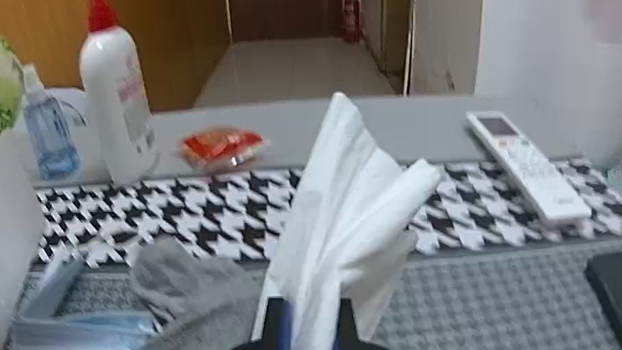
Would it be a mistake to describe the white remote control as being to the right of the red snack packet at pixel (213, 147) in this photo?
no
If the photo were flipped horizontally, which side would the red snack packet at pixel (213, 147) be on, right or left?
right
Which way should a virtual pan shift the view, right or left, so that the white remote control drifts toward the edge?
left
